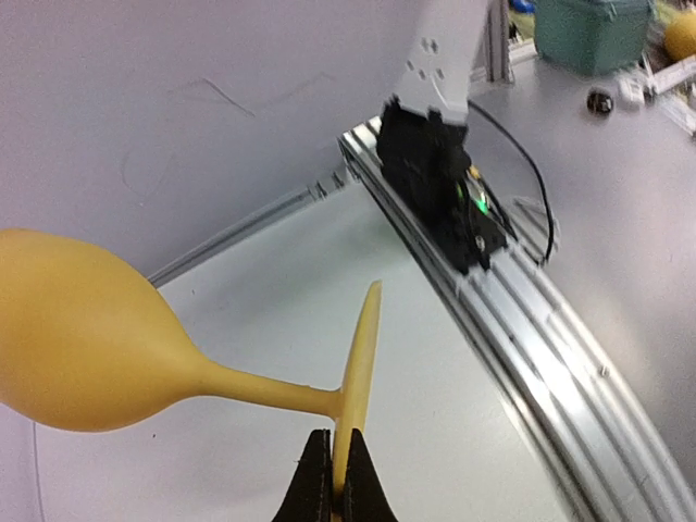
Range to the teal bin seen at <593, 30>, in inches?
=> 16.6 inches.
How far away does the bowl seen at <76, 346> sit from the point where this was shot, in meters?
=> 0.090 meters.
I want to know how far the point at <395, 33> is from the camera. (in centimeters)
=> 45.3 centimeters.
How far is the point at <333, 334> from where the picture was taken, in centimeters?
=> 41.7 centimeters.
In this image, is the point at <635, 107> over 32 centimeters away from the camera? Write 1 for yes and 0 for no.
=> 1
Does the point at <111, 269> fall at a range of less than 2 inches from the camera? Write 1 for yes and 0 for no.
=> 0
